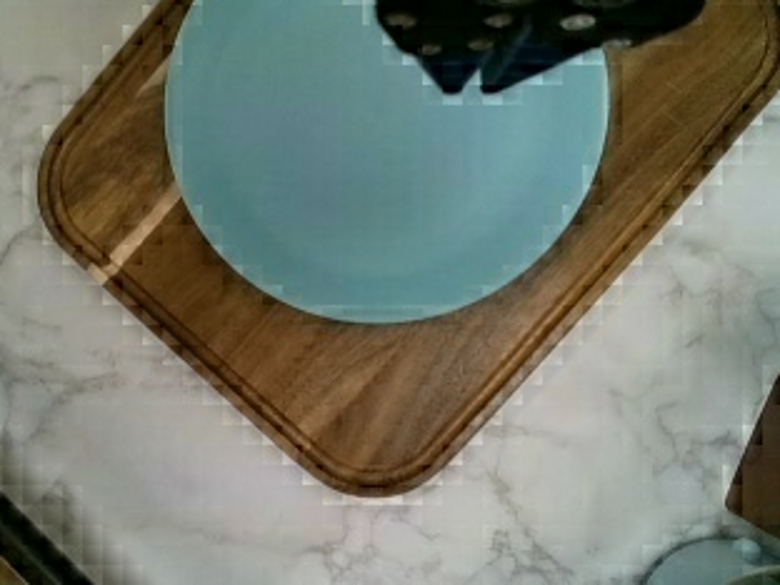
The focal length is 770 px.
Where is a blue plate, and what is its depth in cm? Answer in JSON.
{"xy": [381, 193], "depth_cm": 45.7}
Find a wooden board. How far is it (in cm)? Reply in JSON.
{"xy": [368, 396], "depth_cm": 45.9}
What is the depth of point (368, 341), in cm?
46.1
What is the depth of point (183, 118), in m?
0.461
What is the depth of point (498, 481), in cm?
45.8
